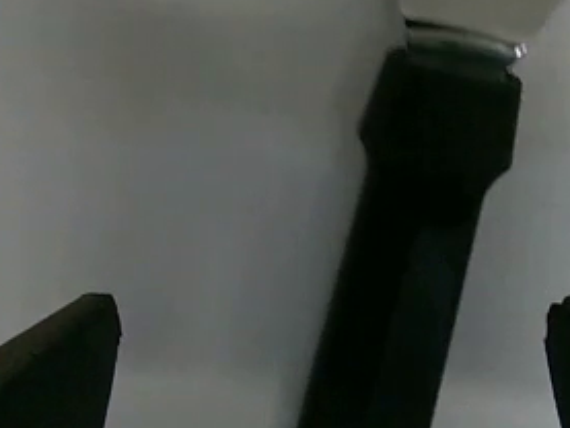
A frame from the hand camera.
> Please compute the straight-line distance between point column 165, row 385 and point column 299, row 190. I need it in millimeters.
Around 68 mm.
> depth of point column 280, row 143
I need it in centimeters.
19.6 cm or so.
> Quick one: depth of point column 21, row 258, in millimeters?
220 mm.
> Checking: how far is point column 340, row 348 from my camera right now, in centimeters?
19.4 cm, roughly.
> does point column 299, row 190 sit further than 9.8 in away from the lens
Nope
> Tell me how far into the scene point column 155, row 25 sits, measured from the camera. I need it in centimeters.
I'd say 19.4 cm.
